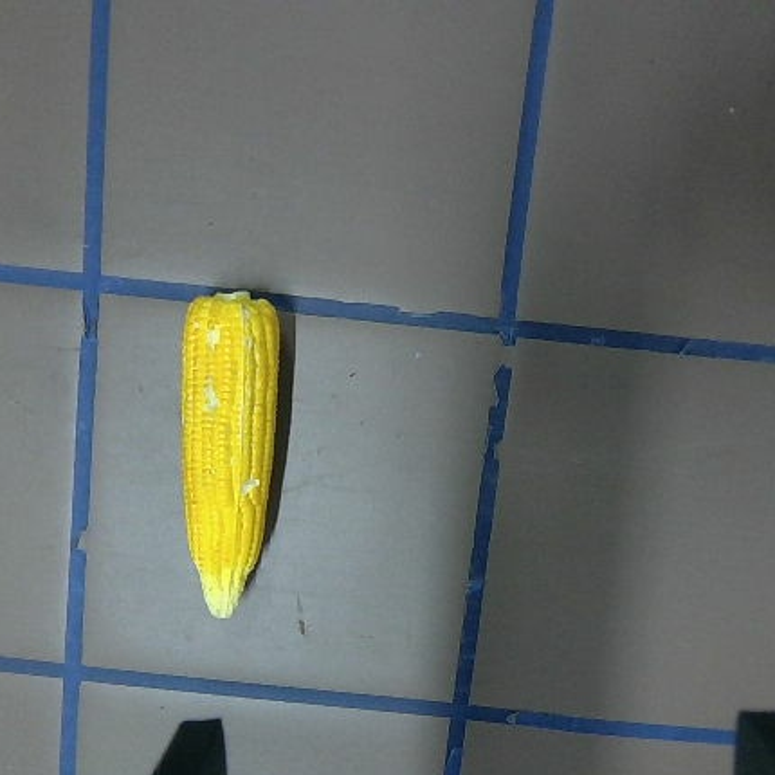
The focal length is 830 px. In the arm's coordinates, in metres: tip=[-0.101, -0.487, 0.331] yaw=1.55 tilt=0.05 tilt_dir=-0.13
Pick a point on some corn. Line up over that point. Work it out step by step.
Corn: at (229, 328)
Spot straight below the gripper: (433, 443)
Gap right in the image ≈ -0.107 m
Gap up in the image ≈ 0.070 m
Image right, in the arm's axes = (cos(yaw), sin(yaw)) = (cos(1.55), sin(1.55)) = (0.021, 1.000)
Image up, in the arm's axes = (-sin(yaw), cos(yaw)) = (-1.000, 0.021)
Move = gap right × image right + gap up × image up = -0.107 × (0.021, 1.000) + 0.070 × (-1.000, 0.021) = (-0.072, -0.106) m
Target = tip + move = (-0.101, -0.487) + (-0.072, -0.106) = (-0.173, -0.593) m
Length of the move = √((-0.072)² + (-0.106)²) = 0.128 m
Lined up already (within 0.02 m)? 0.128 ≥ 0.02, so no
